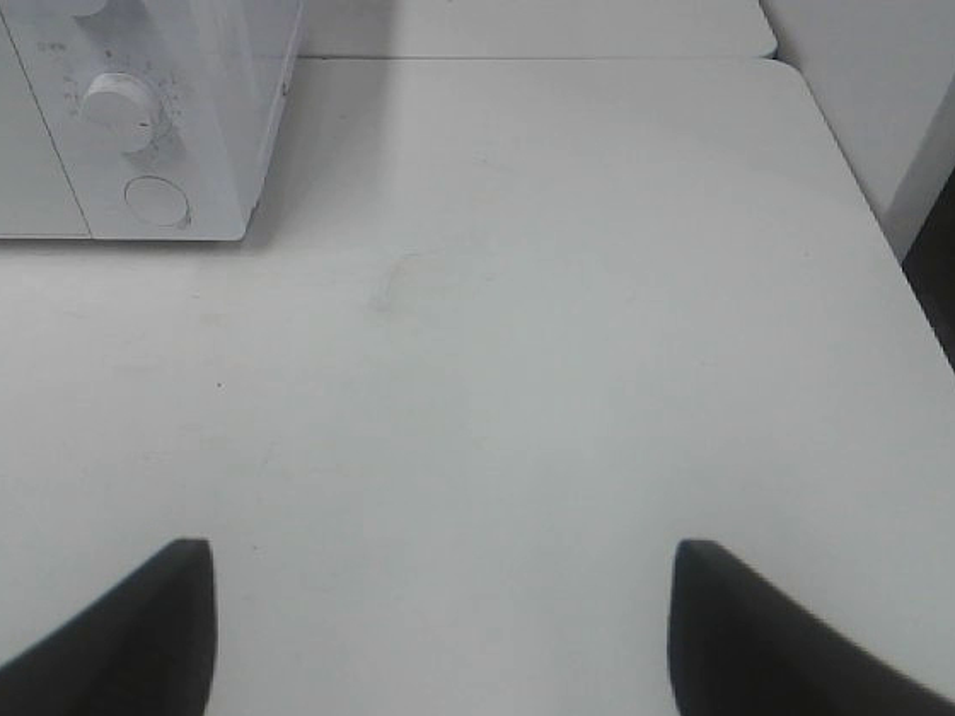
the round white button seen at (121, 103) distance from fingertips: 387 millimetres
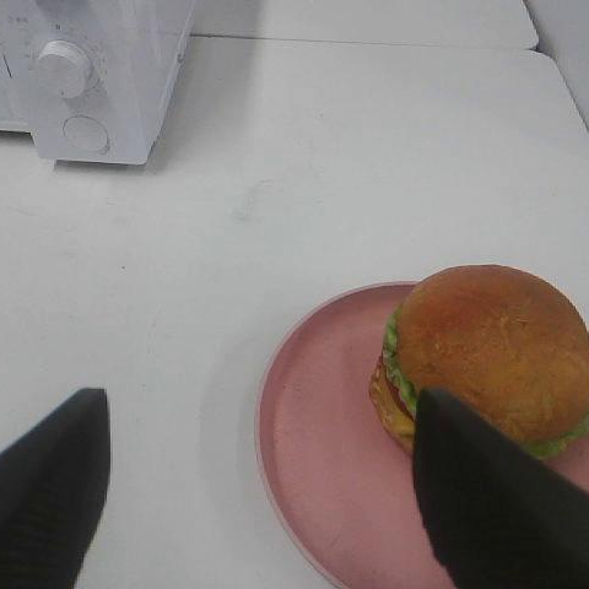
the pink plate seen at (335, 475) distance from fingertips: 244 millimetres
